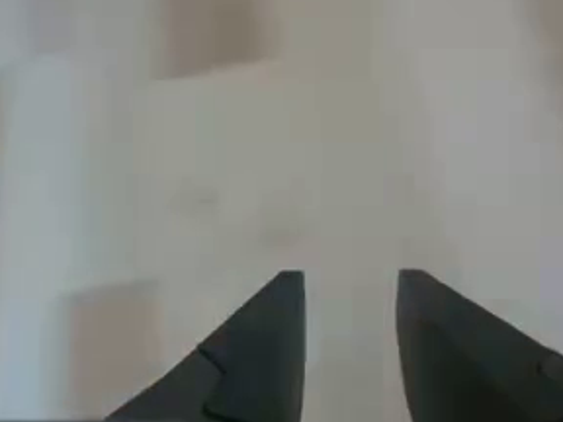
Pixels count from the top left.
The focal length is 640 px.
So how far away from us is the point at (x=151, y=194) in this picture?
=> approximately 23.1 centimetres
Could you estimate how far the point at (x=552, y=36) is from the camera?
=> approximately 20.4 centimetres
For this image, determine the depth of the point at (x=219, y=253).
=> approximately 21.8 centimetres
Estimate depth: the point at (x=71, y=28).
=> approximately 26.1 centimetres
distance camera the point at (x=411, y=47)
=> approximately 21.7 centimetres
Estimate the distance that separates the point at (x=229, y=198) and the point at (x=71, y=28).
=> approximately 10.6 centimetres
